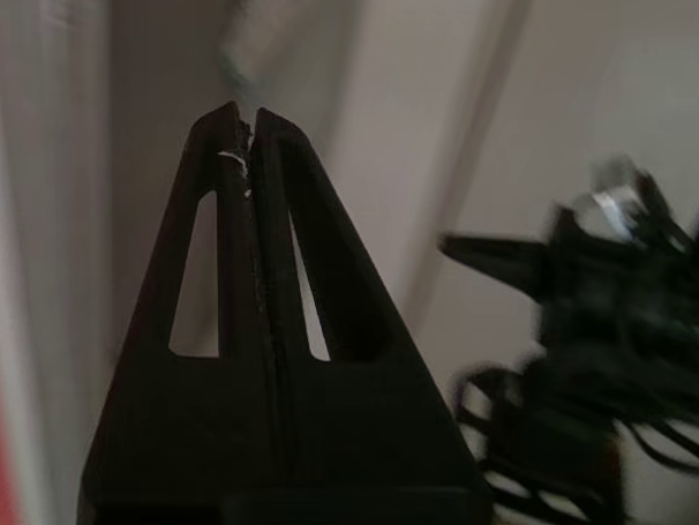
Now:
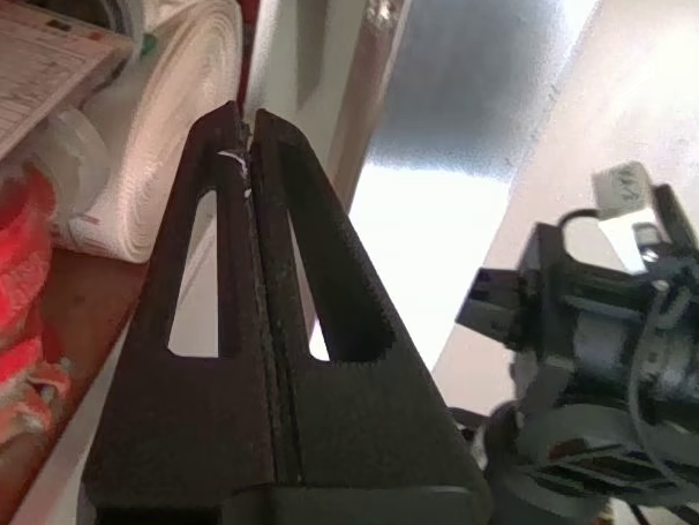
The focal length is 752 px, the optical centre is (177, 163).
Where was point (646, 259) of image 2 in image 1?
[630, 226]
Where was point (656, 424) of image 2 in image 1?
[647, 358]
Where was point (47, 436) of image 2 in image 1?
hidden
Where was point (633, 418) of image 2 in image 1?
[626, 352]
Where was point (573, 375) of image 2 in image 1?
[580, 319]
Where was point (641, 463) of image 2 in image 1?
[636, 390]
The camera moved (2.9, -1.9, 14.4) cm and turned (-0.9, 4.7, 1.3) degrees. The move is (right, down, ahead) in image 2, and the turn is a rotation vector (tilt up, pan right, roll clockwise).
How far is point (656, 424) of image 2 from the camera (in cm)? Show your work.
Same point in image 1: (647, 358)
Lens distortion: too large to triangulate
Depth by eye: about 37.6 cm
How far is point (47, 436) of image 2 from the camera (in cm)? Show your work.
Same point in image 1: hidden, so can't triangulate
Depth by eye: about 52.5 cm
